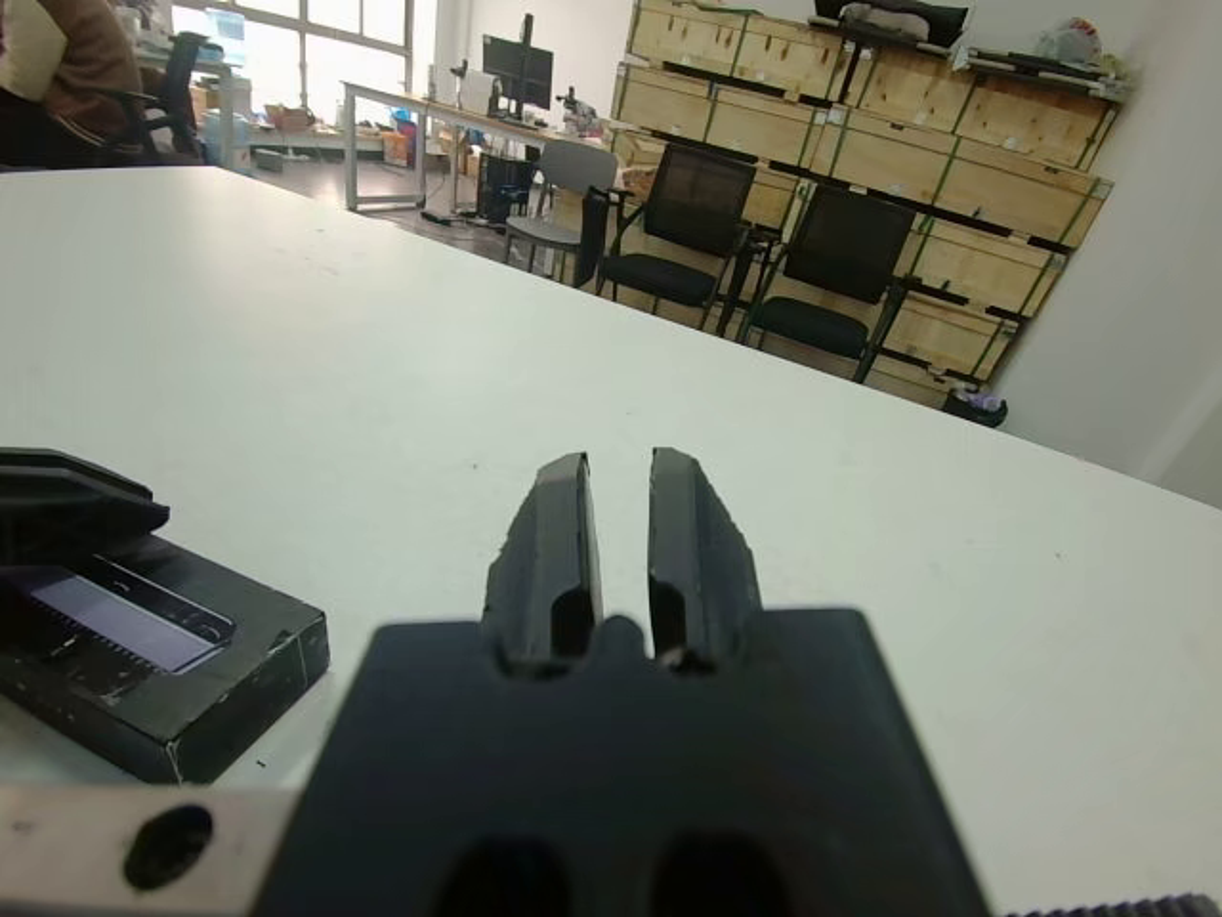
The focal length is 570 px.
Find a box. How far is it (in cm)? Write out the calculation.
Position in the image: (222, 654)
Endpoints: (103, 757), (194, 555)
Span in pixels = sqrt((194 - 103)**2 + (757 - 555)**2) = 222 px
Actual span ~ 6.4 cm
Distance from the camera = focal length * actual span / span in pixels = 570 * 6.4 / 222 = 16.4 cm
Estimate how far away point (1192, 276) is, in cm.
200.9
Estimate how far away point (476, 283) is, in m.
0.589
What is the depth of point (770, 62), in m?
2.722
